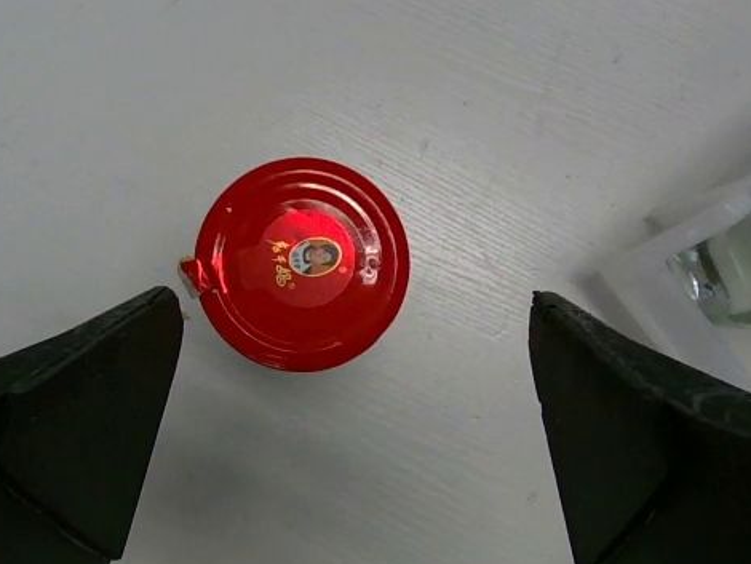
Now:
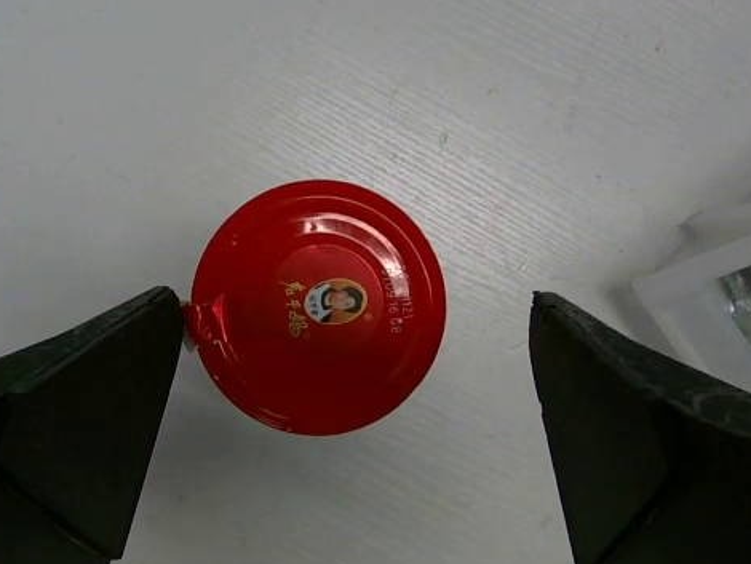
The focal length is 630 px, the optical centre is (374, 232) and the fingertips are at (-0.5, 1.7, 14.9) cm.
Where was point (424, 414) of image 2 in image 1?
[412, 396]
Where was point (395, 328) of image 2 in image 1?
[365, 279]
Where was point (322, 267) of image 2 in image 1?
[304, 228]
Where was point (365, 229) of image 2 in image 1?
[340, 197]
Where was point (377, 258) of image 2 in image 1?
[350, 221]
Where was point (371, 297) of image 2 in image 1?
[345, 253]
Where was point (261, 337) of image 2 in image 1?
[253, 288]
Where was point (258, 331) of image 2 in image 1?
[250, 283]
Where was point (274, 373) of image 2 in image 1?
[260, 316]
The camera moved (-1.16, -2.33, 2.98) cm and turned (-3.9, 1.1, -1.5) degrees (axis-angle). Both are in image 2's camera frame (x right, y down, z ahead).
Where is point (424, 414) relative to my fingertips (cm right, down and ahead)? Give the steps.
In image 1: (412, 396)
Lens distortion: small
Corrected for the turn = (412, 396) rotated by (3.9, -1.1, 1.5) degrees = (396, 352)
Parallax in y = 352 − 414 = -62 px
Pixels from centre = 352 − 232 = 120 px
Depth = (focal length × move down − pixels from centre × move ahead) / parallax = (630 × (-2.33) − 120 × 2.98) / (-62) = (-1467.9 − 357.6) / (-62) = -1825.5 / (-62) = 29.4 cm
Right of the camera = (x − centre x) × depth / focal length = (424 − 374) × 29.4 / 630 = 2.3 cm
Down from the camera = (y − centre y) × depth / focal length = (414 − 232) × 29.4 / 630 = 8.5 cm
Offset = (right, down, depth) − fingertips = (2.3, 8.5, 29.4) − (-0.5, 1.7, 14.9) = (2.8, 6.8, 14.5) cm
Between the fingers? no
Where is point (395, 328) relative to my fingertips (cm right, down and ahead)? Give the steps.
In image 1: (365, 279)
Lens distortion: small
Corrected for the turn = (365, 279) rotated by (3.9, -1.1, 1.5) degrees = (352, 236)
Parallax in y = 236 − 328 = -92 px
Pixels from centre = 236 − 232 = 4 px
Depth = (focal length × move down − pixels from centre × move ahead) / parallax = (630 × (-2.33) − 4 × 2.98) / (-92) = (-1467.9 − 11.92) / (-92) = -1479.82 / (-92) = 16.1 cm
Right of the camera = (x − centre x) × depth / focal length = (395 − 374) × 16.1 / 630 = 0.5 cm
Down from the camera = (y − centre y) × depth / focal length = (328 − 232) × 16.1 / 630 = 2.5 cm
Offset = (right, down, depth) − fingertips = (0.5, 2.5, 16.1) − (-0.5, 1.7, 14.9) = (1.0, 0.8, 1.2) cm
Between the fingers? maybe
